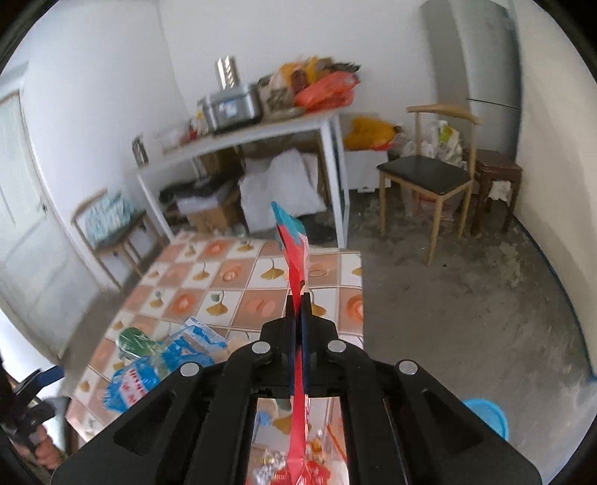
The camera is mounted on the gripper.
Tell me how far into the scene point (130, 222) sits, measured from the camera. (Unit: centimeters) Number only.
124.3
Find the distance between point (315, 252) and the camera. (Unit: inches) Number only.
20.5
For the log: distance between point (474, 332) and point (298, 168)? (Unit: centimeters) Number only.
134.7
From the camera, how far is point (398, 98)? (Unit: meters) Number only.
1.588
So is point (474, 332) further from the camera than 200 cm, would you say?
No
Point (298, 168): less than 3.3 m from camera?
Yes
